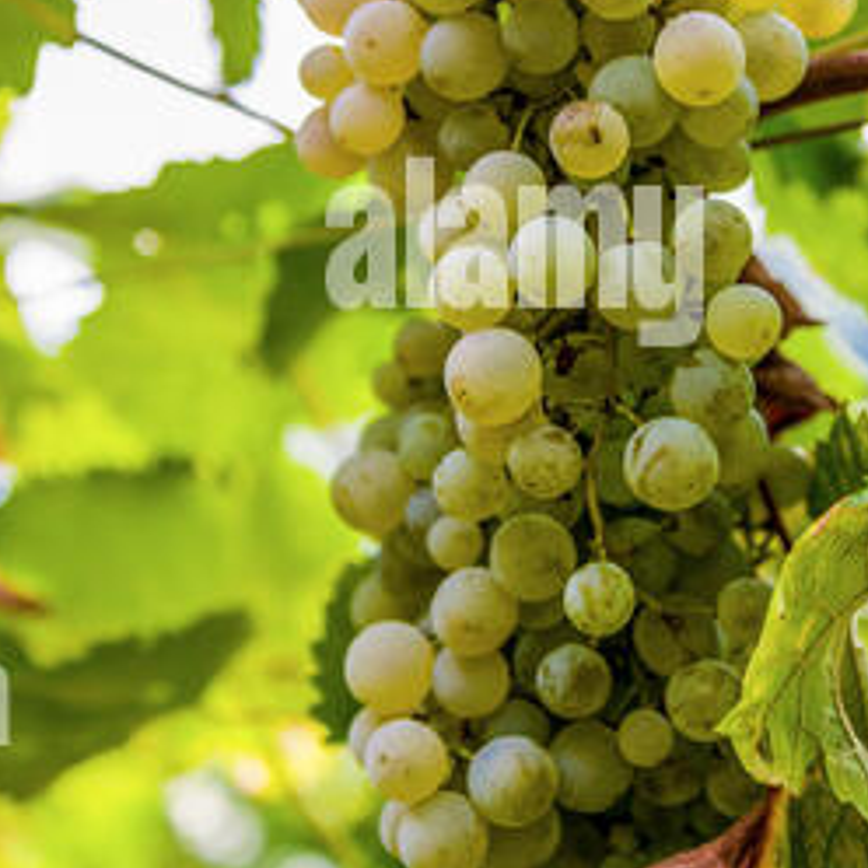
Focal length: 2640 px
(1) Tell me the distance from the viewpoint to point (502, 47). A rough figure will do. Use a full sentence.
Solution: From the viewpoint of this photo, point (502, 47) is 43 cm away.
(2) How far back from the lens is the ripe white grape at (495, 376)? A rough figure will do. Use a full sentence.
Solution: The range from the camera to the ripe white grape at (495, 376) is 41 cm.
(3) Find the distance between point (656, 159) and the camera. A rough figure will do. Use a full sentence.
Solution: The camera is separated from point (656, 159) by 44 cm.
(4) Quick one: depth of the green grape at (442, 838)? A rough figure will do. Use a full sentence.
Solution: In this image, the depth of the green grape at (442, 838) is roughly 42 cm.
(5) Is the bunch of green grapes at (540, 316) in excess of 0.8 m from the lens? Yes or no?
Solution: no
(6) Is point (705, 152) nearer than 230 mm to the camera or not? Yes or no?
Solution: no
